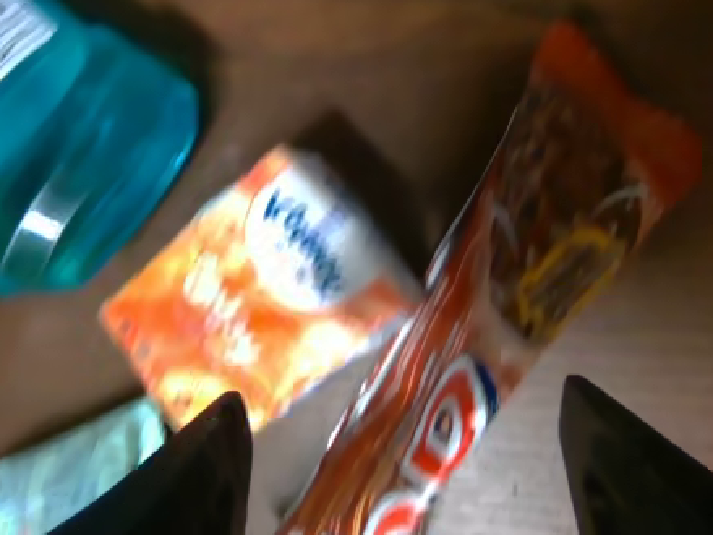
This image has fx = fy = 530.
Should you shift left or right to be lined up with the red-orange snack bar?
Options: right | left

right

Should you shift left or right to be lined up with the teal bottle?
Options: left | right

left

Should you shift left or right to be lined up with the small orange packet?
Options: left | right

left

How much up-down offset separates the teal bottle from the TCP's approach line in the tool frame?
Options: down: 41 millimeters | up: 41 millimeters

up: 41 millimeters

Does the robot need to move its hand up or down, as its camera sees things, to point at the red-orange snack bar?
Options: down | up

up

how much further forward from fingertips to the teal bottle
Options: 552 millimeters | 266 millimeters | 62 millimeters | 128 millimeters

62 millimeters

